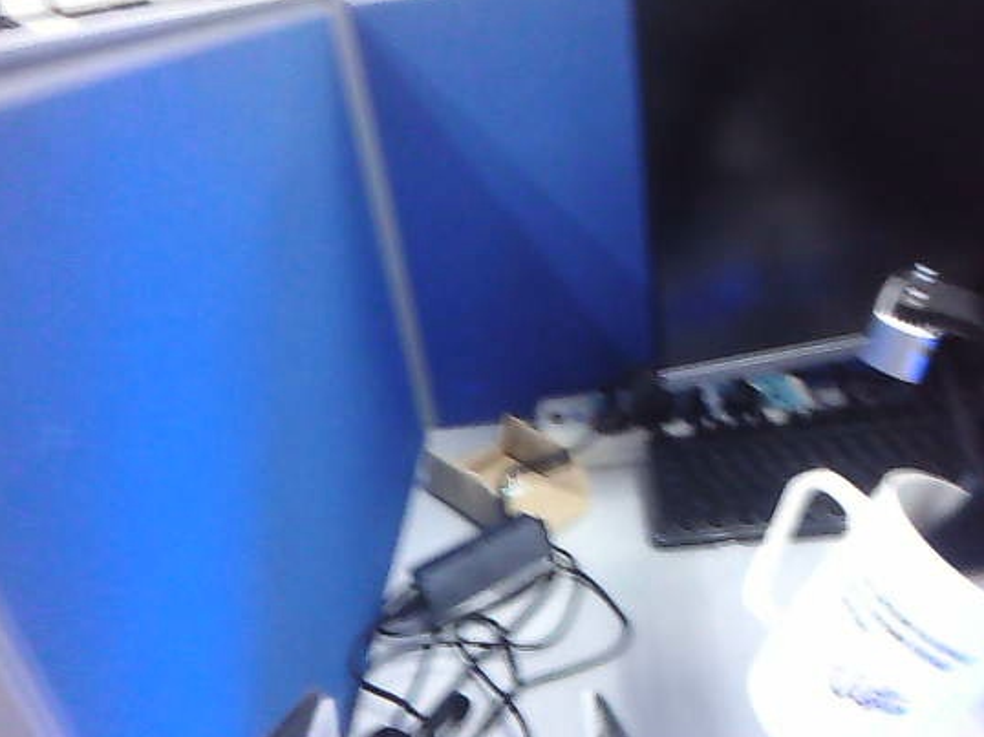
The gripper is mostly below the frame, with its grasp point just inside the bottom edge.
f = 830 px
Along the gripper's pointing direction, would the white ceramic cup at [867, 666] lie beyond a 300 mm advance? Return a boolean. False
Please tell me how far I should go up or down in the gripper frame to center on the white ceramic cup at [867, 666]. 182 mm down
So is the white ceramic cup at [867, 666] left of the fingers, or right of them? Right
